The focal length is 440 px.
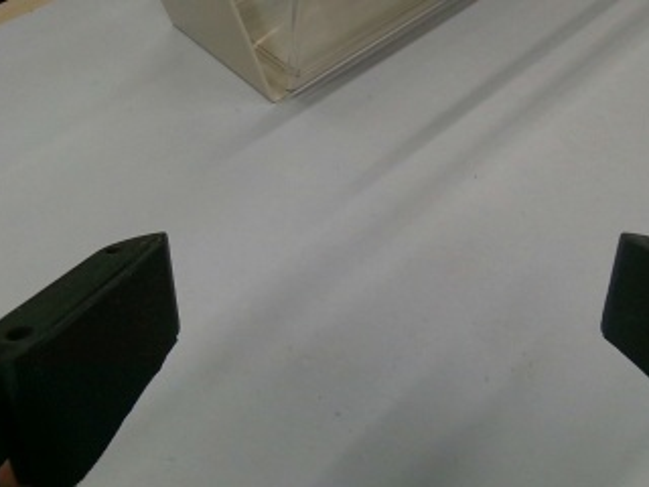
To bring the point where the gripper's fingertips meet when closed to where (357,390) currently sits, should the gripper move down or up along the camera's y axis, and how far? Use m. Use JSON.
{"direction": "down", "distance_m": 0.042}

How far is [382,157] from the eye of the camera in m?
0.203

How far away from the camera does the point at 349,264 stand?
0.572ft

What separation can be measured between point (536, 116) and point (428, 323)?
0.118 meters

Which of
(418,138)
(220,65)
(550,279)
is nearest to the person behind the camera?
(550,279)

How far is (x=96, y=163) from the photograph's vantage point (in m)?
0.239

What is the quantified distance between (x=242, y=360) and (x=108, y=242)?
8.9 centimetres

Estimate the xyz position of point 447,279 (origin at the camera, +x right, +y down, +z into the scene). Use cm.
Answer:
(4.7, 1.3, 16.4)

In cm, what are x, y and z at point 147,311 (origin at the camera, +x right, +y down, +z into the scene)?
(-3.3, 1.3, 8.4)

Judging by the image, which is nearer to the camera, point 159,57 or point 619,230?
point 619,230

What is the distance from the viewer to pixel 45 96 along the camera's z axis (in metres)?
0.286

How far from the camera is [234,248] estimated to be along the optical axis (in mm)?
188

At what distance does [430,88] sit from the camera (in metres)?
0.223

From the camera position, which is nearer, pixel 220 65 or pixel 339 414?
pixel 339 414

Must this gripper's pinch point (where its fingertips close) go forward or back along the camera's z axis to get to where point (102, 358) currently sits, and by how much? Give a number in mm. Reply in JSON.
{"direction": "back", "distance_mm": 41}

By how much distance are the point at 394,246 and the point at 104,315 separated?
12.1 centimetres

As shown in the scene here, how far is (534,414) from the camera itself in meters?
0.134

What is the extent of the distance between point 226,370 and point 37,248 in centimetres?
11.6

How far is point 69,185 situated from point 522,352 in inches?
8.87

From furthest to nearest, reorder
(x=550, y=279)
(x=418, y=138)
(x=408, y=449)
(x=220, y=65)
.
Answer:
1. (x=220, y=65)
2. (x=418, y=138)
3. (x=550, y=279)
4. (x=408, y=449)

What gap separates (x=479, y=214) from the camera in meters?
0.177

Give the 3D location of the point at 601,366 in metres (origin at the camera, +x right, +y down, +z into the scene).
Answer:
(0.091, 0.040, 0.138)

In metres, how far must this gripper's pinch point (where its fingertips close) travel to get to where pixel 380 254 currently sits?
0.062

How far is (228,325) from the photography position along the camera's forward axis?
16.9cm

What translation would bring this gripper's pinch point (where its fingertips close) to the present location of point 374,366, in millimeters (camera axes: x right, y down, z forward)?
(-1, 35, 38)

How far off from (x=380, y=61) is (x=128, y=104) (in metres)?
0.147
